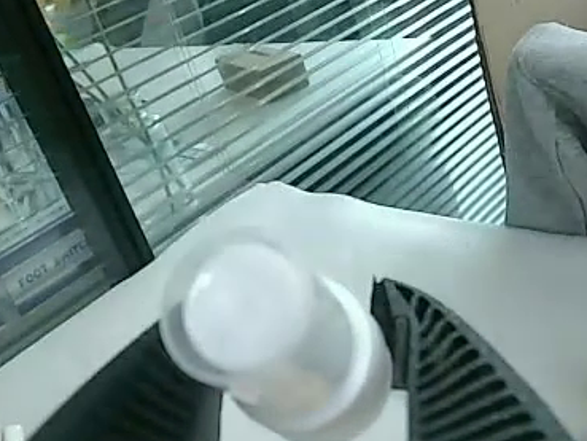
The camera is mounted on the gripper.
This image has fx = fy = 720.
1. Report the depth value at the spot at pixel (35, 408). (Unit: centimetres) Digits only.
63.5
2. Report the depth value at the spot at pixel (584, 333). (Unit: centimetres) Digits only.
51.0
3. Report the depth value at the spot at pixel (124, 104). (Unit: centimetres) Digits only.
89.7
